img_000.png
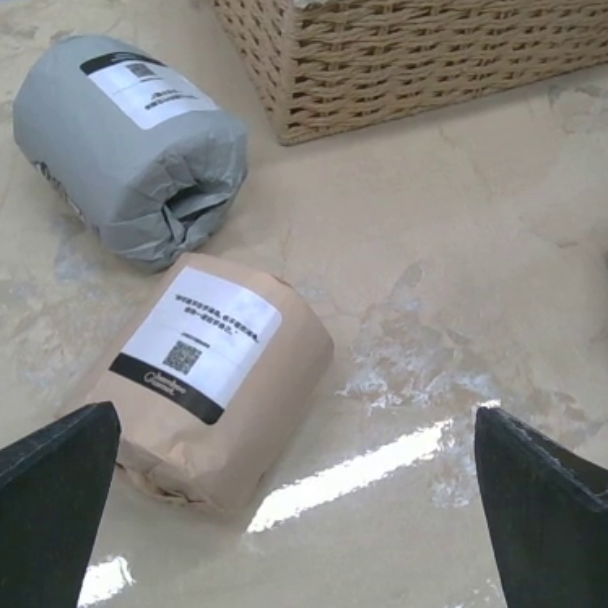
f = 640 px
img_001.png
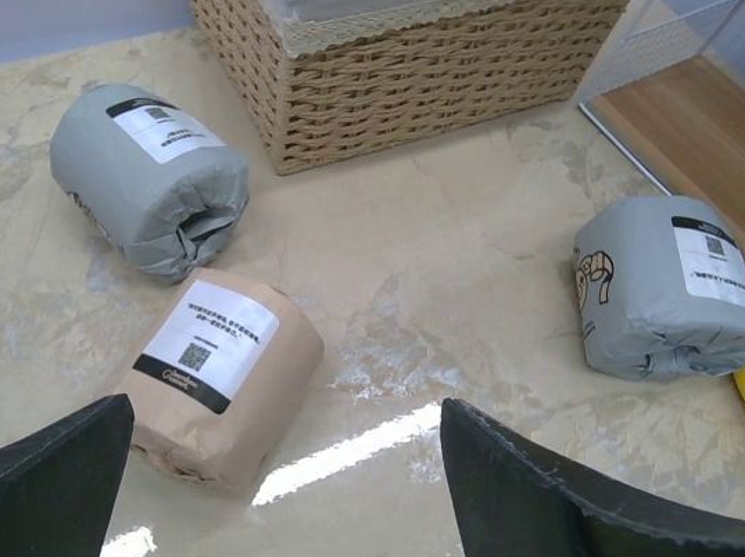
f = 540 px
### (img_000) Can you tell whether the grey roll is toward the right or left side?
left

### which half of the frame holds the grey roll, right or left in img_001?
left

